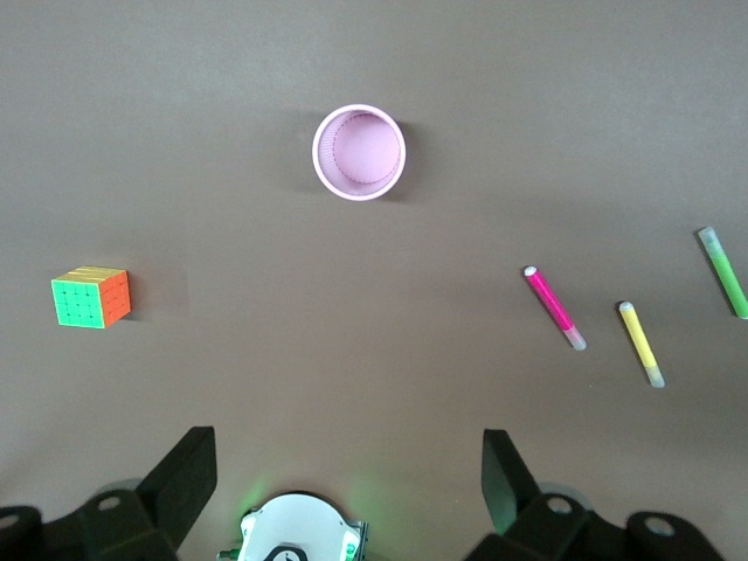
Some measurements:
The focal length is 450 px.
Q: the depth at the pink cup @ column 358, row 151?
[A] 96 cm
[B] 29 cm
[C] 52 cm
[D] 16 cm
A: C
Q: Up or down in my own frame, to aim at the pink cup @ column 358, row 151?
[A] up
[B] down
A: A
